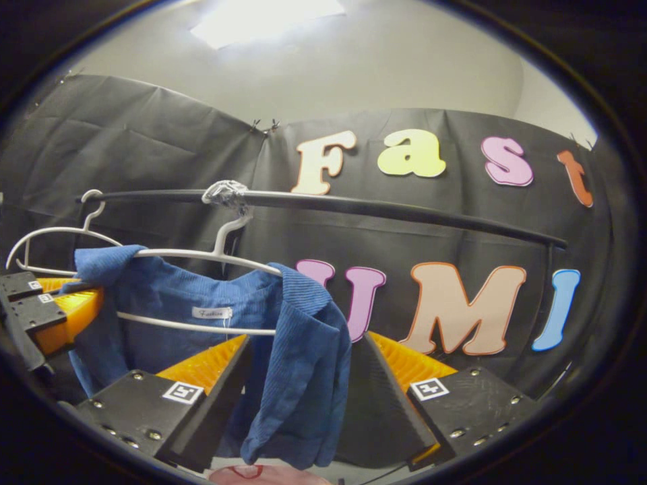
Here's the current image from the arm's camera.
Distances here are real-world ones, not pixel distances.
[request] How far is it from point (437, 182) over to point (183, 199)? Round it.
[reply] about 0.68 m
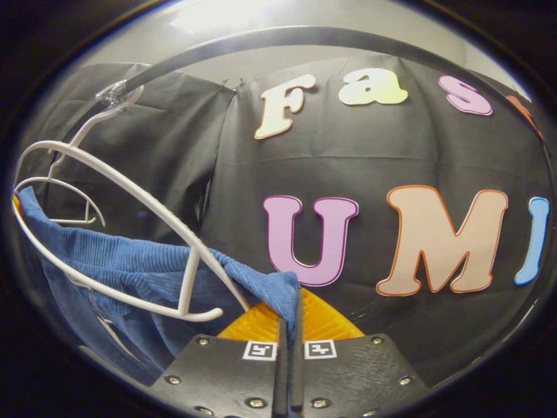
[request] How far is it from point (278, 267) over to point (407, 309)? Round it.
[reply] about 0.40 m
